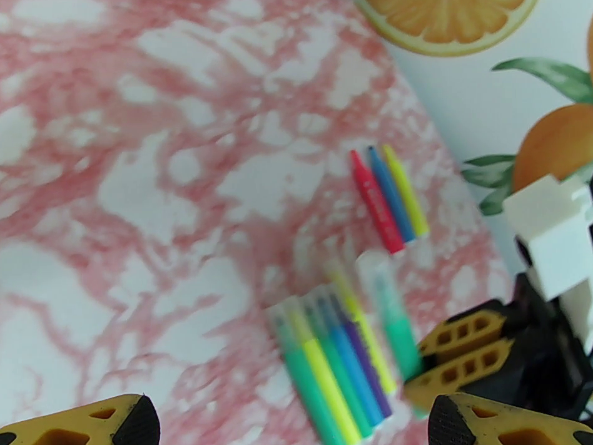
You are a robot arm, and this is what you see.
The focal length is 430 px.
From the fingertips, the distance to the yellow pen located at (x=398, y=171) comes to 41.9 centimeters.
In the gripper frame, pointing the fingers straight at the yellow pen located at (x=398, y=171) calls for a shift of 14.5 centimeters to the right and 9.6 centimeters down.
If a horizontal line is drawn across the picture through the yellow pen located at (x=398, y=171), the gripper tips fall below it.
